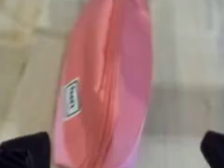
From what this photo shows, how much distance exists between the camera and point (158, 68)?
424 millimetres

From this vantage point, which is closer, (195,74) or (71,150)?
(71,150)

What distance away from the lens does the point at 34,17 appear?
41.4cm

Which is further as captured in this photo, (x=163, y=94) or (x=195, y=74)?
(x=195, y=74)

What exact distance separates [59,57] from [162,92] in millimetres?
124

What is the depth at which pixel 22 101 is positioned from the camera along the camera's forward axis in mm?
337

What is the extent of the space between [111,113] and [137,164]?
0.092 m

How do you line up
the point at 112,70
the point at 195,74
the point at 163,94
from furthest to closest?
the point at 195,74 > the point at 163,94 > the point at 112,70

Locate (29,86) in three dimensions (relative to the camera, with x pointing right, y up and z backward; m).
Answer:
(-0.086, -0.002, -0.351)

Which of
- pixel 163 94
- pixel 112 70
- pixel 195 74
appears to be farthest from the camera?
pixel 195 74

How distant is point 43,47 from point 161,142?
16.7 centimetres

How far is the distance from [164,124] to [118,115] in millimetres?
119

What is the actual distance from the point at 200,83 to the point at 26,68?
0.675ft

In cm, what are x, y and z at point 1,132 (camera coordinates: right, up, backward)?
(-10.5, -4.6, -30.9)

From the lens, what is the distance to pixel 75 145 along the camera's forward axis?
0.282 m

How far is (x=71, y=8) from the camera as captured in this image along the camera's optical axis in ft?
1.450

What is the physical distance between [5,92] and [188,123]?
7.80 inches

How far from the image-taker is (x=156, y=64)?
1.399 ft

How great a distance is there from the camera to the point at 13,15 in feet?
1.328

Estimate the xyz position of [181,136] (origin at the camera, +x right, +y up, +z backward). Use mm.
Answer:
(72, -56, -373)

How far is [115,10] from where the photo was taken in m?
0.311

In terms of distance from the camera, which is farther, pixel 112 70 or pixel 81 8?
pixel 81 8

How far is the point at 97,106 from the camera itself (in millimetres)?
273
